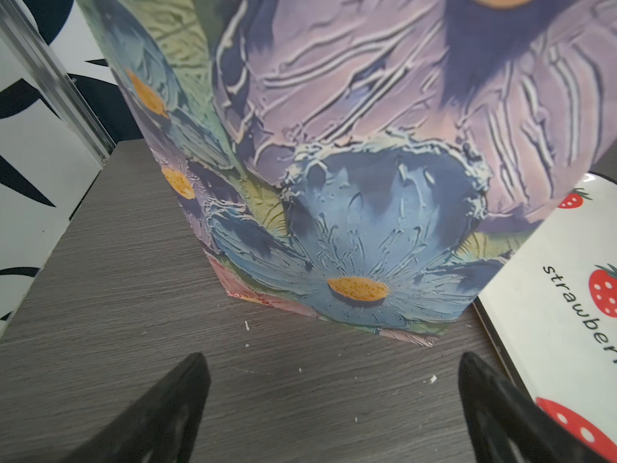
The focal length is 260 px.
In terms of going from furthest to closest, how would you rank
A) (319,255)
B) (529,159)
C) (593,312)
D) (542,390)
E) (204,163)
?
(593,312) → (542,390) → (319,255) → (204,163) → (529,159)

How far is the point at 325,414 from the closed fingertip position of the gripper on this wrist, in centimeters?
14.9

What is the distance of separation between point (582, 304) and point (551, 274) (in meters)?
0.035

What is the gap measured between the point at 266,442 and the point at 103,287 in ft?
0.796

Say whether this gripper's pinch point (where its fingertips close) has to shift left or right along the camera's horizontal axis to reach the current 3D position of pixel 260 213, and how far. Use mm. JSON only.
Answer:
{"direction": "left", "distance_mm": 32}

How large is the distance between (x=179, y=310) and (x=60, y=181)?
0.360m

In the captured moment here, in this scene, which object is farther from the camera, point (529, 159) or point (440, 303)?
point (440, 303)

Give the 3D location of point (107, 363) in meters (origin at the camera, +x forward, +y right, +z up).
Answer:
(0.259, -0.185, -0.114)

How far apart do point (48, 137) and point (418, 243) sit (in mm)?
588

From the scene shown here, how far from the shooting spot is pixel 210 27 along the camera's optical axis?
0.078 m

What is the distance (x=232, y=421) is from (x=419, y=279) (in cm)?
18.5

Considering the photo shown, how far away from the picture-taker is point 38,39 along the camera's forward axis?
422 mm

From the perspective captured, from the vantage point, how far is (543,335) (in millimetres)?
224

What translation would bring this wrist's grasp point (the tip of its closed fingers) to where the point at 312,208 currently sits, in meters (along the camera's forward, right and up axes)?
(0.033, -0.004, 0.059)

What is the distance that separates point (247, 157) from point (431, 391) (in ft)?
0.739

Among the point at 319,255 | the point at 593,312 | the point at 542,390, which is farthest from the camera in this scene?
the point at 593,312

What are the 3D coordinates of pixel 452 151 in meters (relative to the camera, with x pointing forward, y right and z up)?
(0.086, 0.051, 0.026)

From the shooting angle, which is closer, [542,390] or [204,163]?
[204,163]

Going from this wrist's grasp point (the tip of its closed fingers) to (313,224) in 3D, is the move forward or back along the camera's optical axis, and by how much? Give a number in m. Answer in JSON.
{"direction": "forward", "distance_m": 0.043}

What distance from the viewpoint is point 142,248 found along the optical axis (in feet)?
1.128

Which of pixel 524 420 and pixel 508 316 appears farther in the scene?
pixel 508 316

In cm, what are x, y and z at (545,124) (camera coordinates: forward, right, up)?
(7.2, 7.2, 3.0)

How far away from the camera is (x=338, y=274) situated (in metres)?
0.173

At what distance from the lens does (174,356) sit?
25.6 centimetres

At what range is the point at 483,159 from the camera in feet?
0.281

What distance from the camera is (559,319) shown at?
23.1cm

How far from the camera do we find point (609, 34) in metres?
0.054
